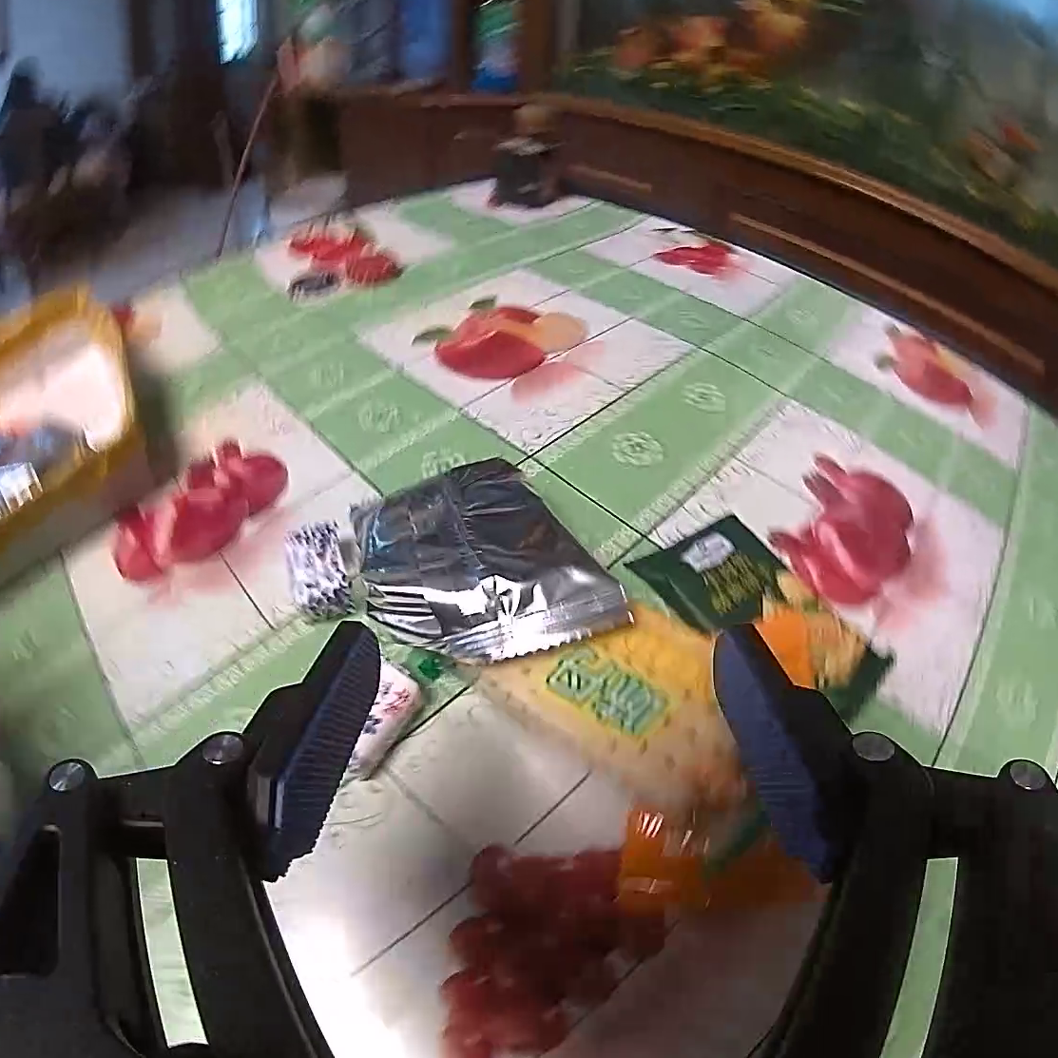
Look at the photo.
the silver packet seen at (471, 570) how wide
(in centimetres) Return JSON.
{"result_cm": 6.7}

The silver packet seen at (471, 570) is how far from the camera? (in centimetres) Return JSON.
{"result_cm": 16.7}

